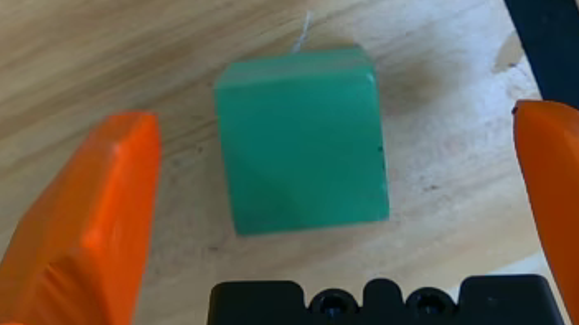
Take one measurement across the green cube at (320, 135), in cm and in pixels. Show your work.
Physical span ≈ 3.9 cm
Edges: (222, 147), (381, 129)
Span in pixels = sqrt((381 - 222)^2 + (147 - 129)^2) = 160 px
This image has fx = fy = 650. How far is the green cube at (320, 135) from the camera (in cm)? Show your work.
Distance = focal length * physical span / span in pixels = 650 * 3.9 / 160 = 15.8 cm
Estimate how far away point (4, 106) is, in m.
0.20
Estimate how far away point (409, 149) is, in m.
0.20
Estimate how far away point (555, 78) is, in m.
0.20
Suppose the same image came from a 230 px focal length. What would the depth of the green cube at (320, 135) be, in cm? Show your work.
Distance = focal length * physical span / span in pixels = 230 * 3.9 / 160 = 5.6 cm
